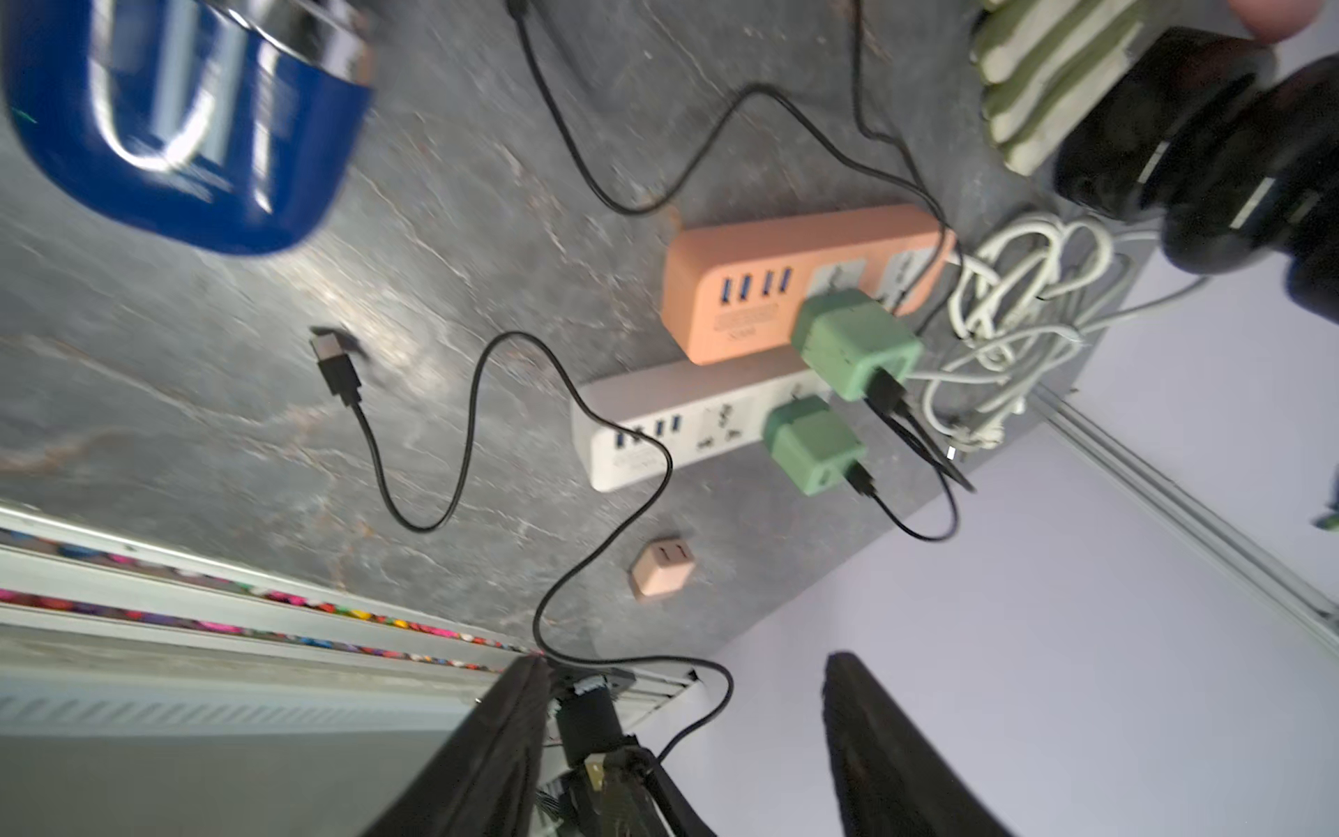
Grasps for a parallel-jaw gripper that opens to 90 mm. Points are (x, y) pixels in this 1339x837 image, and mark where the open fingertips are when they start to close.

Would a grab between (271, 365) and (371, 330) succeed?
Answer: No

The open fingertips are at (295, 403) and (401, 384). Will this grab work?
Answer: Yes

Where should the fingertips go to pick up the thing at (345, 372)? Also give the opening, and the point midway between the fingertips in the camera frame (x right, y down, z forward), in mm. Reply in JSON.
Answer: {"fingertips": [[309, 407], [397, 381]], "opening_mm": 32, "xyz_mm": [-127, -7, 185]}

